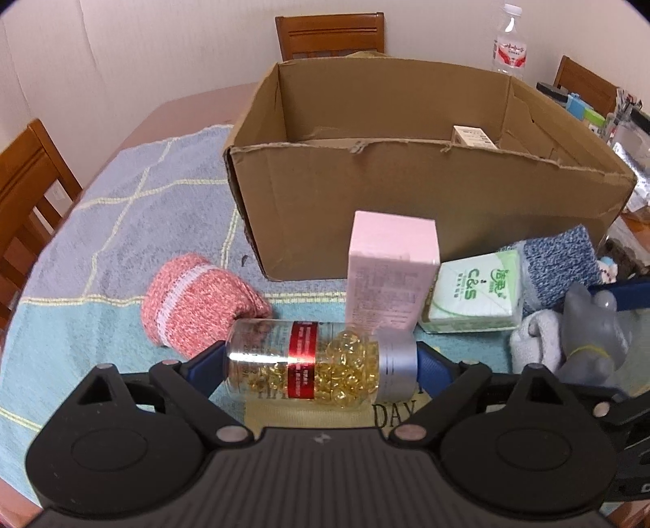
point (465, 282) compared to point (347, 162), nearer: point (347, 162)
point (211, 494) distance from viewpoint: 4.0 cm
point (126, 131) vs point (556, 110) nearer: point (556, 110)
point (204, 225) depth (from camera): 25.6 cm
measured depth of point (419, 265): 12.2 cm
